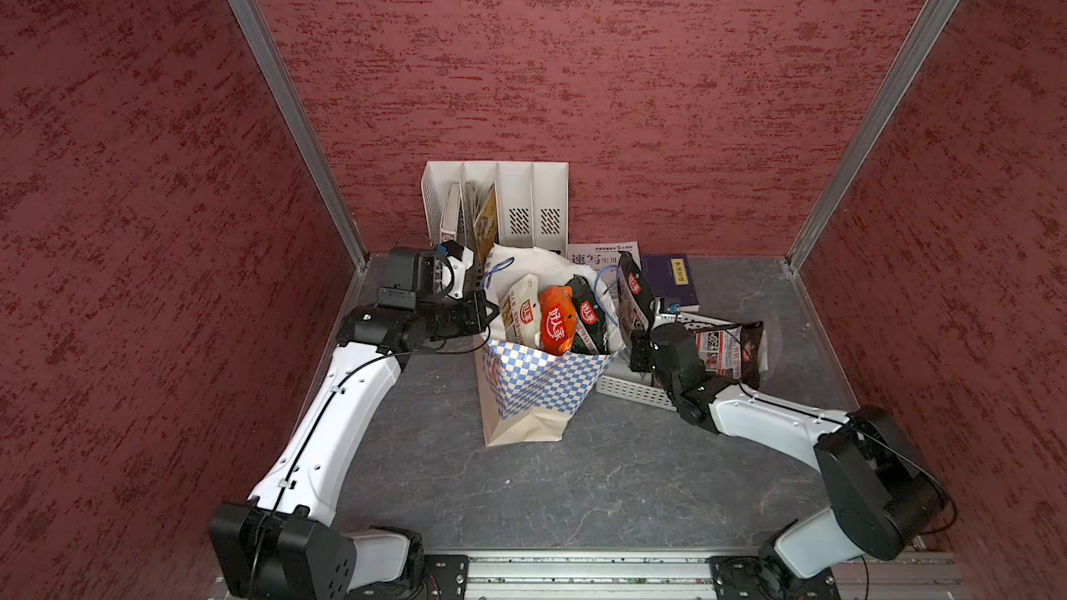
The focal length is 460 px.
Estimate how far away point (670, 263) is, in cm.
121.5
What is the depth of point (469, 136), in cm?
99.8
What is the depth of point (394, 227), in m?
1.202
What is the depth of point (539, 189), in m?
1.100
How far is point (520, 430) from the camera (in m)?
0.859
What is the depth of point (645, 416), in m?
0.947
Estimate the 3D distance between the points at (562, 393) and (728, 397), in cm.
28.5
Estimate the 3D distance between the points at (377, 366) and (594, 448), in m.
0.539
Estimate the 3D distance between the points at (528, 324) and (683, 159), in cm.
54.5
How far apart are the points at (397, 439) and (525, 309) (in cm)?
37.5
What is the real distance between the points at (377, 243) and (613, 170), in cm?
65.9
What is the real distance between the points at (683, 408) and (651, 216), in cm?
62.4
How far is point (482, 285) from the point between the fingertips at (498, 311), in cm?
5.3
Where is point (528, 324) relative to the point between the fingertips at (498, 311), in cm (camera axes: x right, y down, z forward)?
4.7, 2.6, 5.9
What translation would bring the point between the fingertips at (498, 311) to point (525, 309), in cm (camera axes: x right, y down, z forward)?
3.9, -0.3, 8.1
